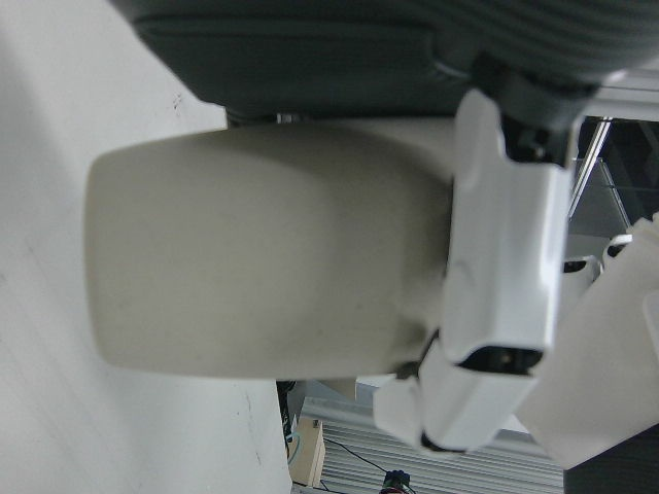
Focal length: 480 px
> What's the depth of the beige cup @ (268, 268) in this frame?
9.7 cm
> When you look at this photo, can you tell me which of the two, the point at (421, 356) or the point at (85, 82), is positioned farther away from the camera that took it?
the point at (85, 82)
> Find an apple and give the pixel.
This photo doesn't show any apple.
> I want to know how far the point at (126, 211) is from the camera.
10.2 cm
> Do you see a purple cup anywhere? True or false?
false
